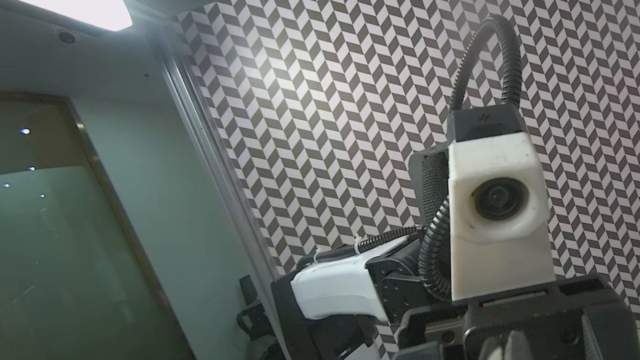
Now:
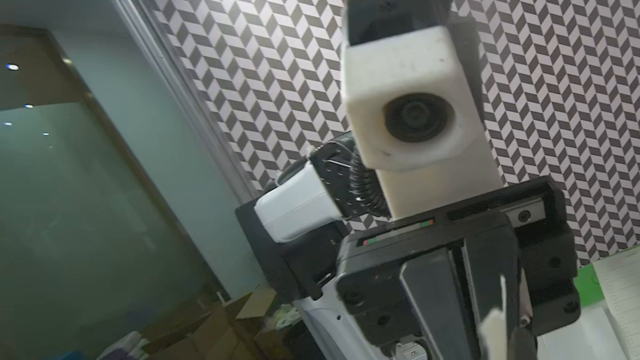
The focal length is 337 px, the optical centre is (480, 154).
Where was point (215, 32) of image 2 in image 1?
[253, 106]
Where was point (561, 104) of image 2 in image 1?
[573, 173]
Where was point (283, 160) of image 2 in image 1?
[302, 226]
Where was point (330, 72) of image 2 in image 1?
[356, 142]
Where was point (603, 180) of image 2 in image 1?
[616, 247]
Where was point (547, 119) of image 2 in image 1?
[561, 187]
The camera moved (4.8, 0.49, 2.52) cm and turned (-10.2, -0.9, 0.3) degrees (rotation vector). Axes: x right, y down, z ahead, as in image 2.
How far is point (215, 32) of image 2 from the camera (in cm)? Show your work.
Match in image 1: (253, 106)
Lens distortion: small, but non-square pixels can throw off triangulation
Depth ~ 60.6 cm
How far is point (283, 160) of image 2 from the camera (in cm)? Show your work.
Match in image 1: (302, 226)
Lens distortion: small
With the camera's turn undone = (302, 226) rotated by (10.2, 0.9, -0.3) degrees = (313, 166)
Disparity in x = 313 - 283 = 30 px
Pixels from centre = 313 - 480 = -167 px
Depth = (focal length * move right - pixels from centre * move ahead) / disparity = (337 * 4.8 - (-167) * 2.52) / 30 = (1617.6 - (-420.84)) / 30 = 2038.44 / 30 = 67.9 cm
